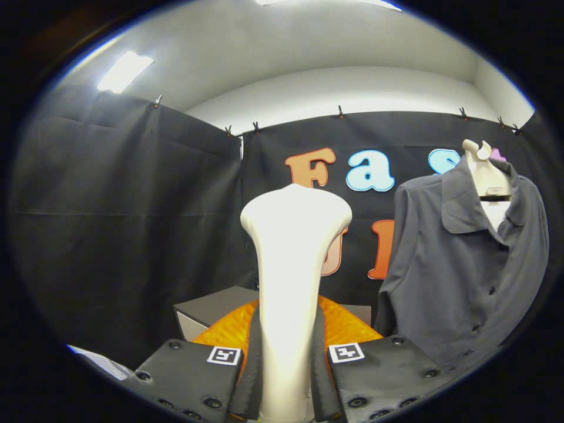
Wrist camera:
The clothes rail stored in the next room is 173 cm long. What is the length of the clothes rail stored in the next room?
The clothes rail in the next room is 173 cm long.

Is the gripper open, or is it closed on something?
Closed on something

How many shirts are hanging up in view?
One

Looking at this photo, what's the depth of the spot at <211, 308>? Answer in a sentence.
The estimated depth of the spot at <211, 308> from the camera is 0.488 m.

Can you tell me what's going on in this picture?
A gripper holds up a cream-coloured object with a wide, flared top, in front of black curtains decorated with colourful letters and a dark grey collared shirt on a hanger.

